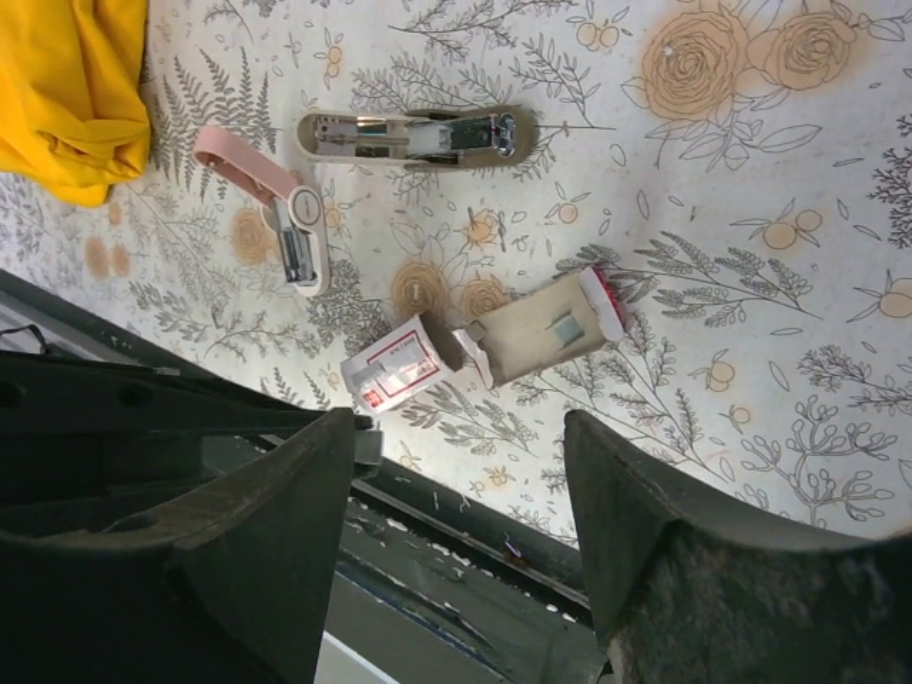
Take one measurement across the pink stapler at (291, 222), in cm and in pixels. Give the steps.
Actual size ~ 10.0 cm
Endpoints: (220, 128), (330, 274)
Size in pixels = sqrt((330 - 220)**2 + (274 - 128)**2) = 183 px
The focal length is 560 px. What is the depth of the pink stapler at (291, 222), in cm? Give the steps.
Distance from the camera = focal length * actual size / size in pixels = 560 * 10.0 / 183 = 30.6 cm
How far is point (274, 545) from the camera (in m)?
0.087
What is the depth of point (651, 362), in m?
0.255
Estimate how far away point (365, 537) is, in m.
0.378
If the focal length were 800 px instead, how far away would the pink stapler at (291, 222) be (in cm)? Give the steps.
Distance from the camera = focal length * actual size / size in pixels = 800 * 10.0 / 183 = 43.7 cm
